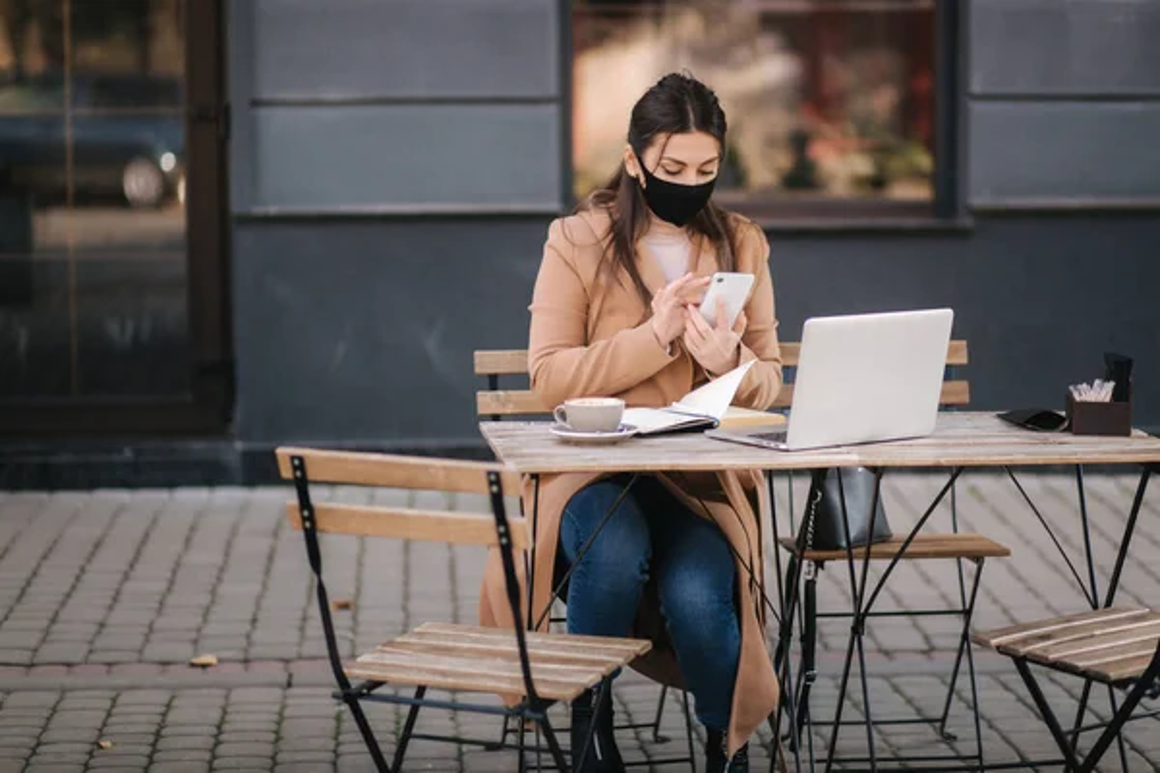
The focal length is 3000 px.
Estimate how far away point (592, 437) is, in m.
6.991
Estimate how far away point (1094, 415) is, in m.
7.337
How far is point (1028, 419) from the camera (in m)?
7.570
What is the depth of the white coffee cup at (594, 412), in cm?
701.4
